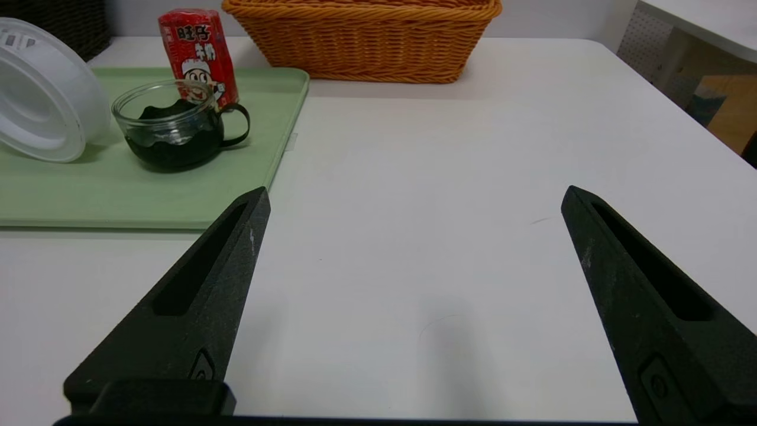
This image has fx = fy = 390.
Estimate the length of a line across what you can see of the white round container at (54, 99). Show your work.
Physical size ≈ 9.9 cm
Opposite edges: (55, 37), (55, 161)
Size in the image = 161 − 37 = 124 px
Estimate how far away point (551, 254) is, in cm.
24.8
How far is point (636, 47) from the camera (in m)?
0.851
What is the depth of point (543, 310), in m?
0.216
